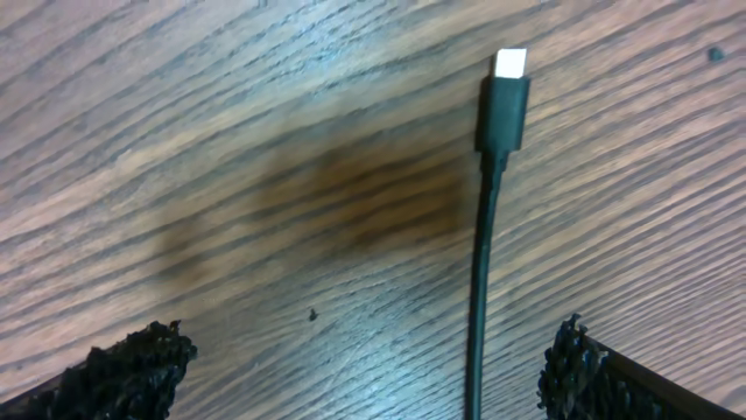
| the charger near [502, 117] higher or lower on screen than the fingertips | higher |
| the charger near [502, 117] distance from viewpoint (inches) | 4 |
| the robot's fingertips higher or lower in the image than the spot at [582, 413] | higher |
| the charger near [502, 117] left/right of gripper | right |
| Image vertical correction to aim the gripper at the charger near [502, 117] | up |
